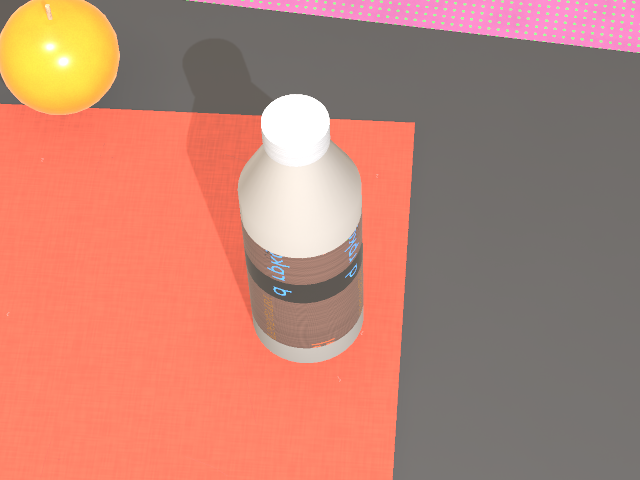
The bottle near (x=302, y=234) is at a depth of 31.6 inches.
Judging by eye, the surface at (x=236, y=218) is 37.3 inches from the camera.
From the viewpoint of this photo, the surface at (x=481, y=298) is 36.1 inches away.
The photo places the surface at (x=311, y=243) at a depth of 31.8 inches.
